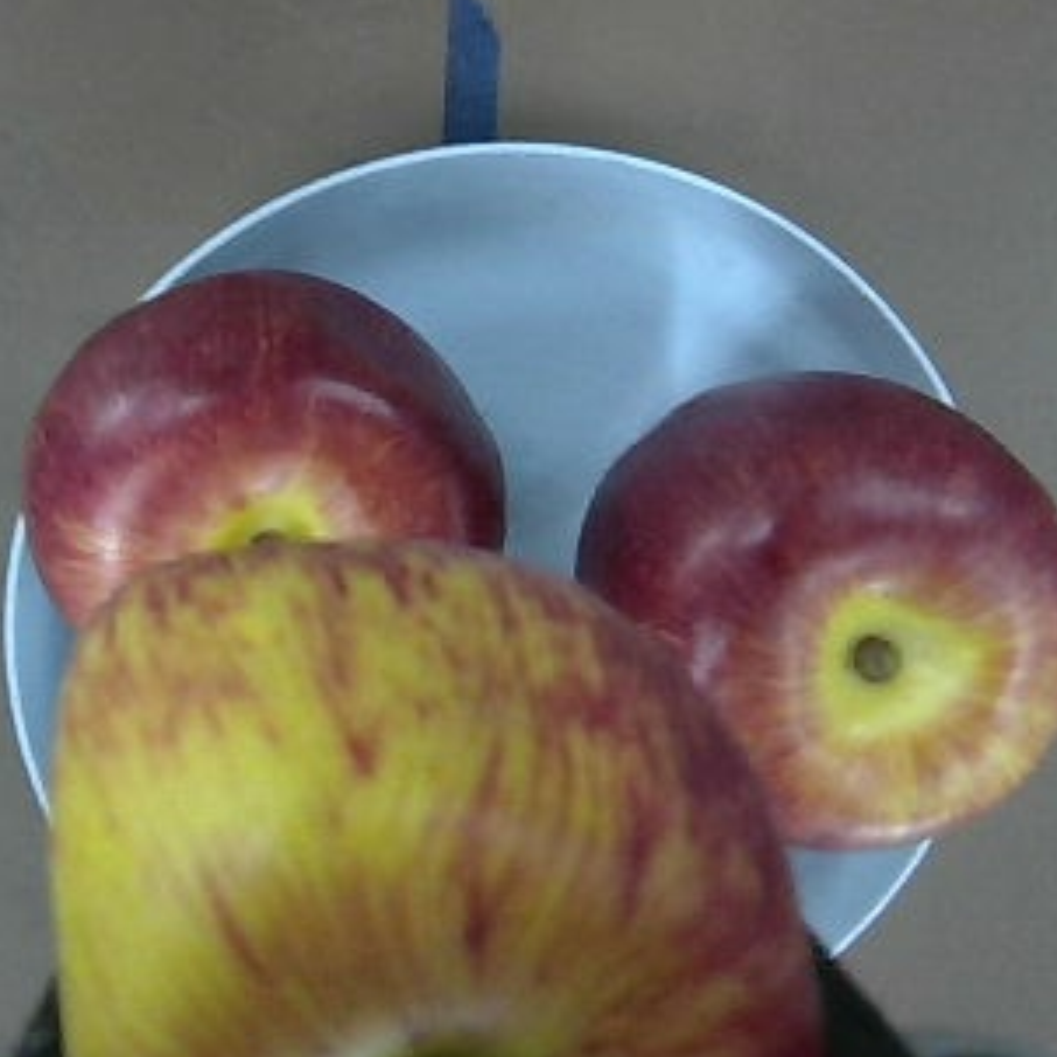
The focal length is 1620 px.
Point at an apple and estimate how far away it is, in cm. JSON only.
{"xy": [428, 901], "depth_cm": 9.9}
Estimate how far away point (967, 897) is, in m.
0.327
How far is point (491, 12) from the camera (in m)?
0.295
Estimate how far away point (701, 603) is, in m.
0.243
